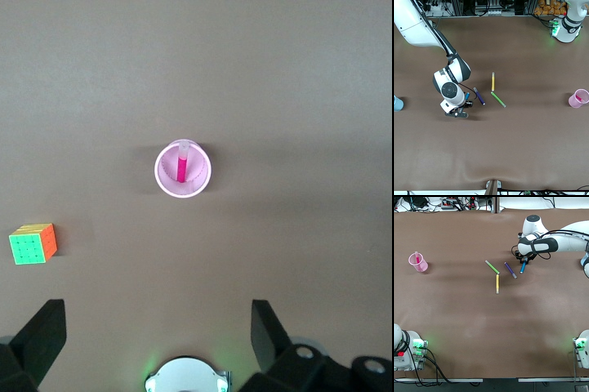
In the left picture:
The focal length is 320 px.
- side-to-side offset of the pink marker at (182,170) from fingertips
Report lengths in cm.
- That's 1.5cm right.
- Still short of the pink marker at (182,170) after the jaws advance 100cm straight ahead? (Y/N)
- N.
